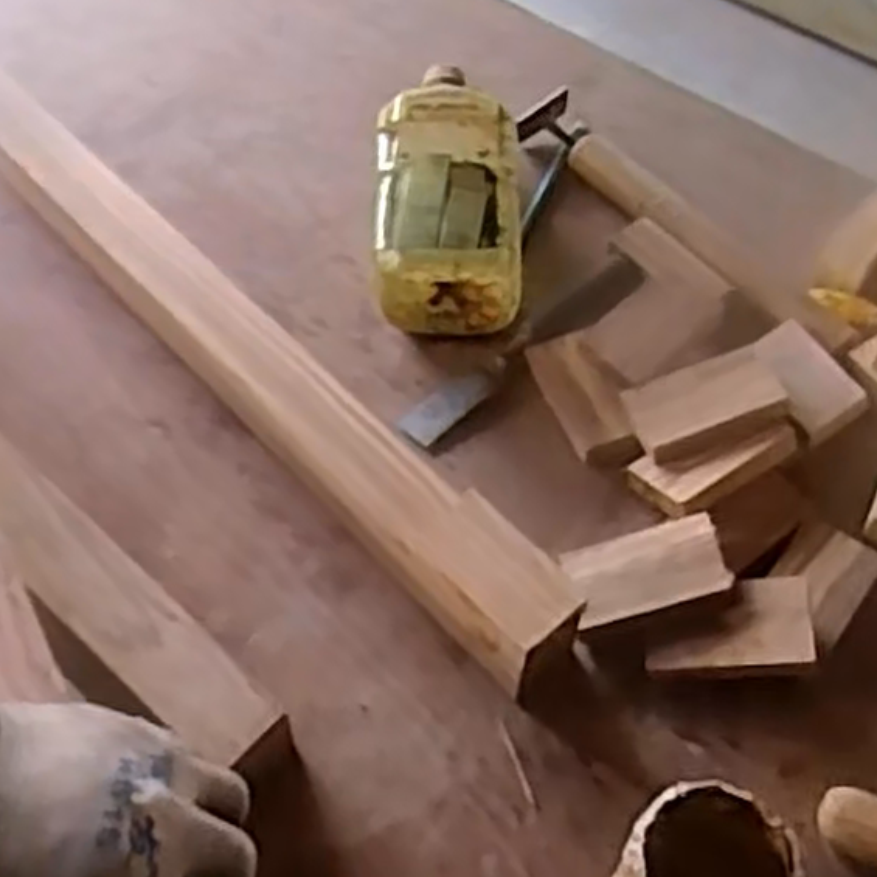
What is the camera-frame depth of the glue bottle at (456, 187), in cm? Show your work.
Edge pixels: (447, 68), (447, 341)
Physical span across the view ≈ 17.8 cm
Span in the image = 341 − 68 = 273 px
Focal length ≈ 1190 px
Depth = focal length × physical span / span in the image = 1190 × 17.8 / 273 = 77.6 cm
